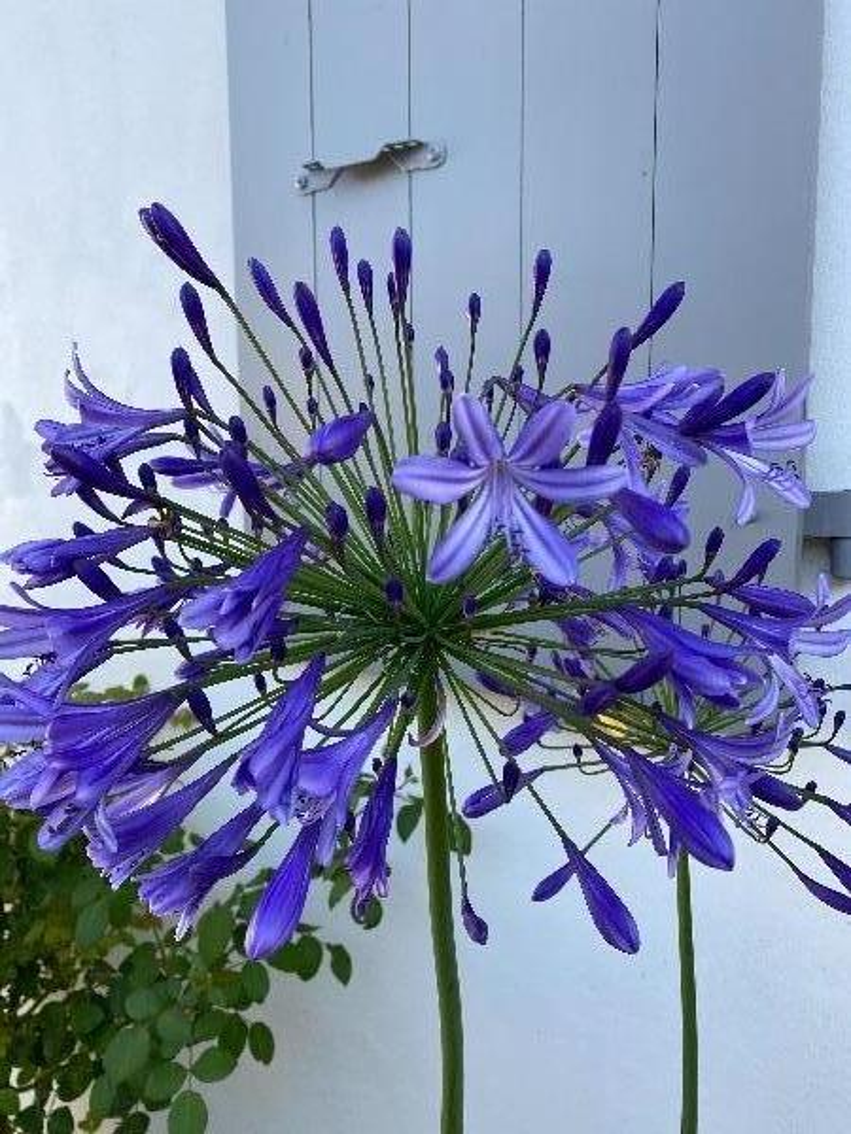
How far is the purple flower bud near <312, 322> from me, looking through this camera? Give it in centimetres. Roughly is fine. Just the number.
45
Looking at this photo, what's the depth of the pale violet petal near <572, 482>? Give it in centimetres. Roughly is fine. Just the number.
37
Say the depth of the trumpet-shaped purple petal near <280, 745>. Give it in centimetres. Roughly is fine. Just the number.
39
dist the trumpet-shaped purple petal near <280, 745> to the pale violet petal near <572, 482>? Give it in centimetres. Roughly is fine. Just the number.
9
